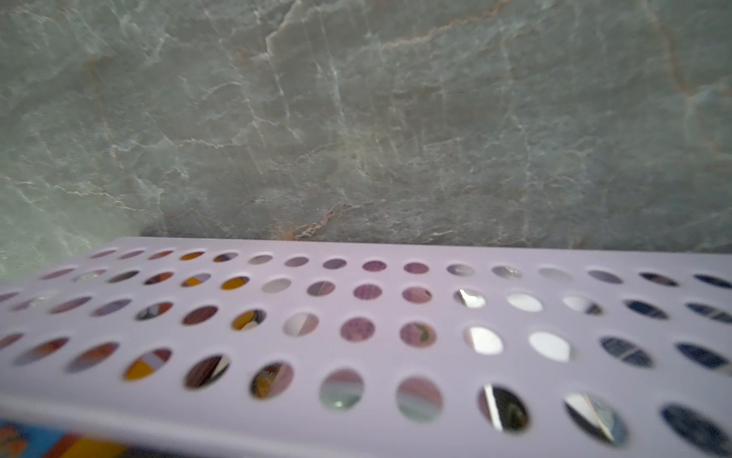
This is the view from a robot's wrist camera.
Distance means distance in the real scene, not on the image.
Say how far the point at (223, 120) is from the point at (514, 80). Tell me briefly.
About 10.8 centimetres.
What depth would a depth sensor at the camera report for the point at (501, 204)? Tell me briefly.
About 9.9 centimetres.
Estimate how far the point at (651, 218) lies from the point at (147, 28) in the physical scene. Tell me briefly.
Roughly 19.5 centimetres in a straight line.
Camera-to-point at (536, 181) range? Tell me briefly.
Depth: 9.4 centimetres.
